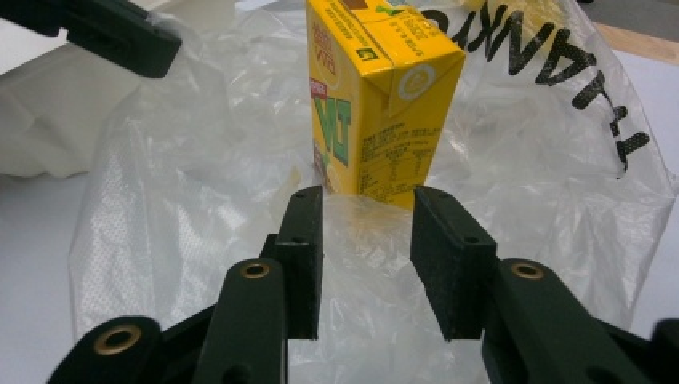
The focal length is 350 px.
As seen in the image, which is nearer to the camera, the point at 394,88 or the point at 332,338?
the point at 394,88

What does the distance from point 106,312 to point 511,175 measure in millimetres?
232

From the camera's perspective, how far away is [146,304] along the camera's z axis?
169 mm

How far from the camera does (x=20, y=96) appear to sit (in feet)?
0.529

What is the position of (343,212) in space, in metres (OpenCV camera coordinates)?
(0.002, 0.010, 0.172)

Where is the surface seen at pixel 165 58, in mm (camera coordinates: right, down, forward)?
(-79, -61, 157)

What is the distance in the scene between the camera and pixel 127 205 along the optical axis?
0.204 m

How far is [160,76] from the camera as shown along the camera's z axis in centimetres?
16.3

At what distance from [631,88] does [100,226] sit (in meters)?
0.398

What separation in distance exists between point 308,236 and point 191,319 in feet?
0.092

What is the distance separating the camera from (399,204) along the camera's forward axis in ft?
0.597

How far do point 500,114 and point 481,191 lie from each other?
6.5 centimetres

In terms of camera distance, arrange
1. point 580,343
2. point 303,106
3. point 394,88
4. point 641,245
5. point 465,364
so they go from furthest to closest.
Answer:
1. point 303,106
2. point 641,245
3. point 465,364
4. point 394,88
5. point 580,343

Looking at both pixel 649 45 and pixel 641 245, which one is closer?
pixel 641 245

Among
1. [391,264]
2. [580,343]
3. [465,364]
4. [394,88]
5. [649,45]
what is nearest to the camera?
[580,343]

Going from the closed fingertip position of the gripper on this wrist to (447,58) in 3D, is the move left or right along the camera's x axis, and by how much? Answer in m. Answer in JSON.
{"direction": "right", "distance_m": 0.028}

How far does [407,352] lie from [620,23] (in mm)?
2050

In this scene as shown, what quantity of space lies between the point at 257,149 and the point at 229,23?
103mm

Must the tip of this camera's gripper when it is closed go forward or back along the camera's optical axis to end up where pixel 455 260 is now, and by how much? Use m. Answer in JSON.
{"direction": "back", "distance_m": 0.040}

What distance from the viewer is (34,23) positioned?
127mm

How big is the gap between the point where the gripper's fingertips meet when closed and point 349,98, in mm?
44

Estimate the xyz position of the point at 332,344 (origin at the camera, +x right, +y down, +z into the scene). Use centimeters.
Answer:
(-0.3, 6.7, 15.3)

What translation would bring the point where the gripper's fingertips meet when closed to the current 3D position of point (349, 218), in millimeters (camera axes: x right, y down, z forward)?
(-3, 7, 60)

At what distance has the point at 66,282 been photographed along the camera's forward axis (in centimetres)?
17.5

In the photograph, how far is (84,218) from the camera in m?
0.198

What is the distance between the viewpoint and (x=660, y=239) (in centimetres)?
19.8

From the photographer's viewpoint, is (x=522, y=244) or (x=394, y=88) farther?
(x=522, y=244)
